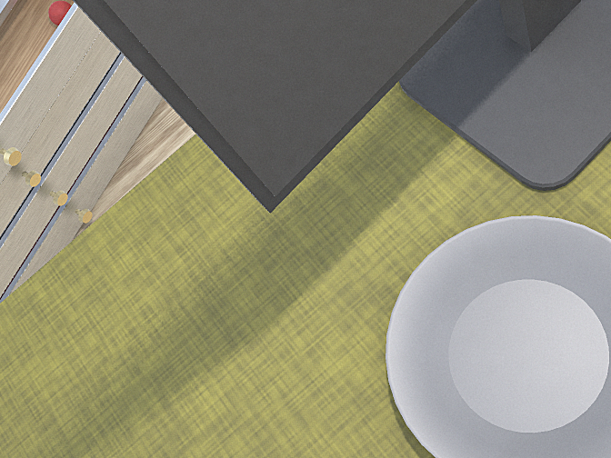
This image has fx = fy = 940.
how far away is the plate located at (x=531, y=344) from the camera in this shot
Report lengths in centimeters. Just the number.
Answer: 64.6
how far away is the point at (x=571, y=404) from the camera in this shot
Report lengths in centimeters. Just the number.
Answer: 62.5
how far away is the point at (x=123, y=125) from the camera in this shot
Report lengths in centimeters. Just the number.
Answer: 174.5
